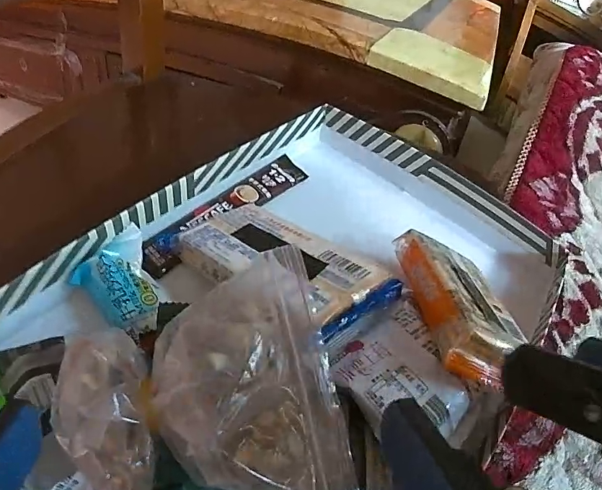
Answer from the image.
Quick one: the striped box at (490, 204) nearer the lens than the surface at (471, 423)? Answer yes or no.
No
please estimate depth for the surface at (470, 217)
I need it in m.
The surface at (470, 217) appears at a camera distance of 0.316 m.
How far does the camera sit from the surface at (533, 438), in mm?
In this image, the depth of the surface at (533, 438) is roughly 226 mm.
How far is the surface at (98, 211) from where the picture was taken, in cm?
The camera is separated from the surface at (98, 211) by 28.2 cm.
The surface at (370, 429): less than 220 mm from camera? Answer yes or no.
Yes
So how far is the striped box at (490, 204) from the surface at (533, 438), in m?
The distance separating the striped box at (490, 204) and the surface at (533, 438) is roughly 0.161 m.
